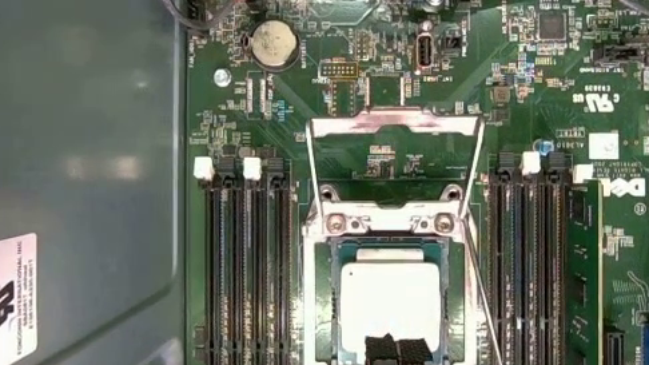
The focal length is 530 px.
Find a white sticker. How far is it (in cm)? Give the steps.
Pixel: (11, 257)
Opposite edges: (14, 238), (14, 362)
Apparent span = 362 - 238 = 124 px
Physical span ~ 3.0 cm
Distance from the camera = focal length * physical span / apparent span = 530 * 3.0 / 124 = 12.8 cm
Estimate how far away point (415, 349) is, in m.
0.150
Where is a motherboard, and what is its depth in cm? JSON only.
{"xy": [518, 179], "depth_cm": 22.5}
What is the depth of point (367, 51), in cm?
23.4
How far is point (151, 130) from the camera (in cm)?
20.6
